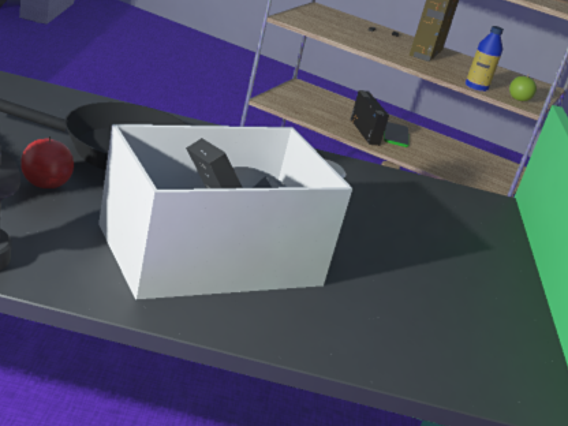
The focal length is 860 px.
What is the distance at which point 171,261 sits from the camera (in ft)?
3.85

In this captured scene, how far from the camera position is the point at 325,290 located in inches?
51.80

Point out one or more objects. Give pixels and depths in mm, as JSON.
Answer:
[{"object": "box", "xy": [213, 165], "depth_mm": 1171}]

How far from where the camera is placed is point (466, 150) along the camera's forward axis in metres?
2.56

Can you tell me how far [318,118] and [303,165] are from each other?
1.19m

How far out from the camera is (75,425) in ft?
6.37

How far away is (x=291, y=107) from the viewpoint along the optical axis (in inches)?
100.80

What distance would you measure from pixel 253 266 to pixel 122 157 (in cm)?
24.3

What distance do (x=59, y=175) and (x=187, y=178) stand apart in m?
0.20

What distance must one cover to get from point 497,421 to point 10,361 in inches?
52.75

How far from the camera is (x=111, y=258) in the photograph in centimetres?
125.6

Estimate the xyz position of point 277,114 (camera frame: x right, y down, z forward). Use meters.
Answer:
(-0.018, -0.285, 2.506)

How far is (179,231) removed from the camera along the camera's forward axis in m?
1.15

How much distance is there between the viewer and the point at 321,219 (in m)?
1.25

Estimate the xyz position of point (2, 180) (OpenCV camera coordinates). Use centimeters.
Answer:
(-36.6, -4.2, 110.9)
